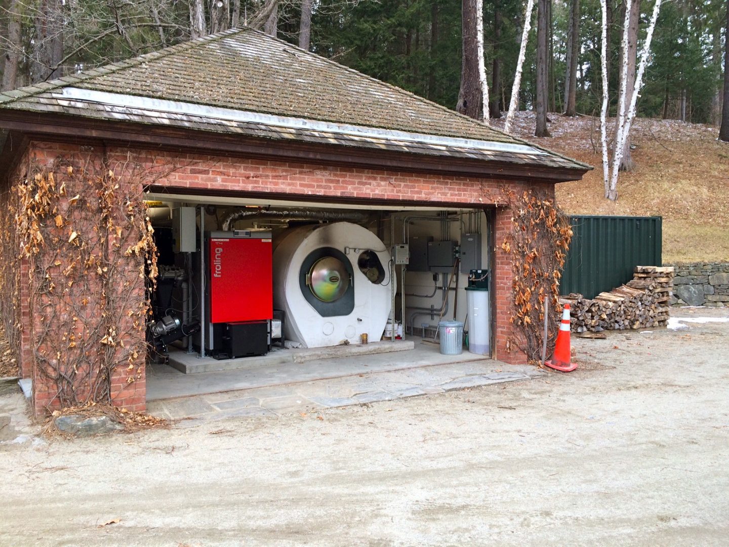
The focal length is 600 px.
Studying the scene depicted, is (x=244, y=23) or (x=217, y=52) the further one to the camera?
(x=244, y=23)

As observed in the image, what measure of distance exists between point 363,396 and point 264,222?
181 inches

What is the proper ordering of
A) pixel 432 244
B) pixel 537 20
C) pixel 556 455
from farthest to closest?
1. pixel 537 20
2. pixel 432 244
3. pixel 556 455

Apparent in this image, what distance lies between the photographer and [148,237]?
645 centimetres

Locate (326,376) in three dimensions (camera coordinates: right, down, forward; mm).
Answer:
(-535, 1460, 8500)

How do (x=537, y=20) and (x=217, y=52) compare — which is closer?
(x=217, y=52)

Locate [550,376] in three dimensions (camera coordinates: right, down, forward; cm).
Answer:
(273, 151, 879)

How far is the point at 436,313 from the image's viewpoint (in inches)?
457

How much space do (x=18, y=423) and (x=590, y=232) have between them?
11.8 m

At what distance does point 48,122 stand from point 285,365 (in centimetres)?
491

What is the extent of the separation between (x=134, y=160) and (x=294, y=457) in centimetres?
353

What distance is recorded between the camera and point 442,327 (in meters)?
9.97

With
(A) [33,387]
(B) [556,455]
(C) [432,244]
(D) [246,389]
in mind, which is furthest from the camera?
(C) [432,244]

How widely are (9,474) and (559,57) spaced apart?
47.9 m

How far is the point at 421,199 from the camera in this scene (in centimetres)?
852

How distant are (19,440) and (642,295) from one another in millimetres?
12342

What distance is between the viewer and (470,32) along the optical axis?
58.2ft

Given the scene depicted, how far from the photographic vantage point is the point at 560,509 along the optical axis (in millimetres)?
4113

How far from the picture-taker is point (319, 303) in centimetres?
1023

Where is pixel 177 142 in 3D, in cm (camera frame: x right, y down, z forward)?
(-201, -141, 644)

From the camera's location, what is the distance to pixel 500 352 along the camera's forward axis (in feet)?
31.3

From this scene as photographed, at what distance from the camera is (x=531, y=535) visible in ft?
12.3

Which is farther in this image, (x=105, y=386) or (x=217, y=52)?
(x=217, y=52)
